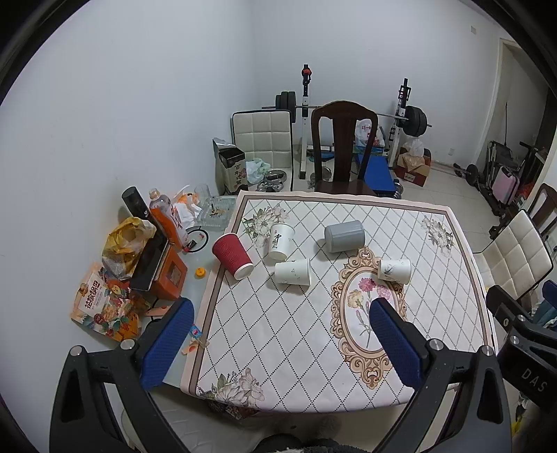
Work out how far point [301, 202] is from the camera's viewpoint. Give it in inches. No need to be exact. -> Roughly 30 in.
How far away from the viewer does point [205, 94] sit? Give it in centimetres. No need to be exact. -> Roughly 87 cm.
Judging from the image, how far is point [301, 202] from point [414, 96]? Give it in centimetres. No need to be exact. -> Roughly 209 cm.
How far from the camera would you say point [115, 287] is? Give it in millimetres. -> Roughly 427 mm.
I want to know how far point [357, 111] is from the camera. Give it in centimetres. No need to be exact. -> Roughly 102 cm.
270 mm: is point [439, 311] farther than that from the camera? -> Yep.
